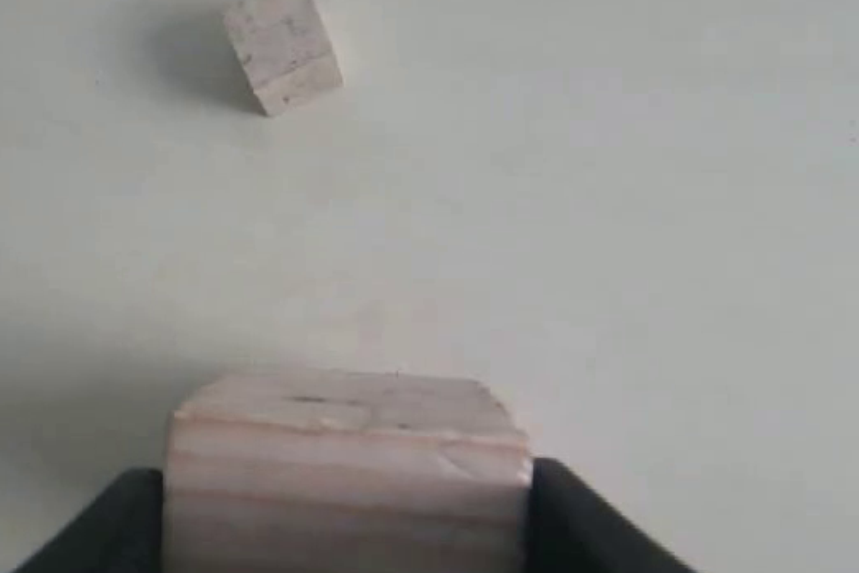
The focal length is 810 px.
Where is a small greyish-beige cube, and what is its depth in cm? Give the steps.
Location: (344, 511)
Edge pixels: (163, 545), (520, 557)
Apparent size = √((520 − 163)² + (557 − 545)²) = 357 px
True size ≈ 5.0 cm
Depth = focal length × true size / apparent size = 810 × 5.0 / 357 = 11.3 cm
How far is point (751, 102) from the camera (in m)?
0.359
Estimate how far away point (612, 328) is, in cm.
35.7
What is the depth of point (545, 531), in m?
0.105
